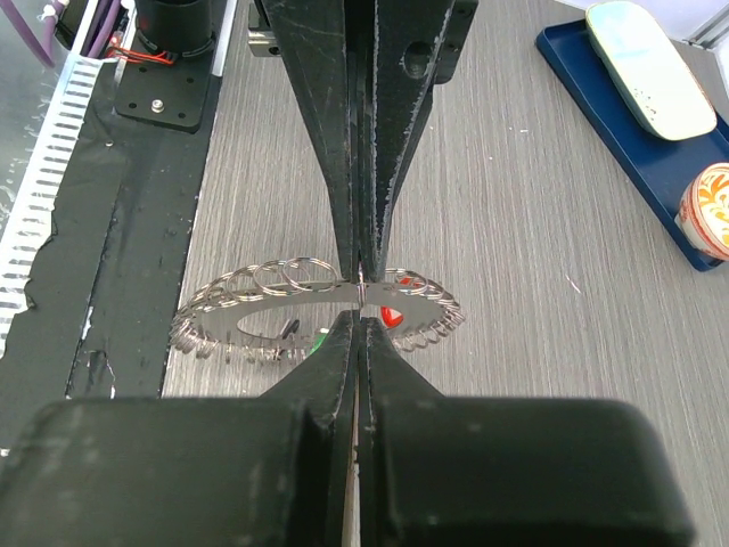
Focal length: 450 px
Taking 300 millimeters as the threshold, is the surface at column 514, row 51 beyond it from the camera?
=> yep
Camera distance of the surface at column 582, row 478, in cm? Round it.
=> about 3 centimeters
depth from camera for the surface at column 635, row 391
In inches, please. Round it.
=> about 17 inches
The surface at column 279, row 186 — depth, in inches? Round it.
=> about 16 inches
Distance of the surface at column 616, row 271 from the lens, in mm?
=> about 481 millimeters
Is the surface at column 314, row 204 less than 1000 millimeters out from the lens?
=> yep
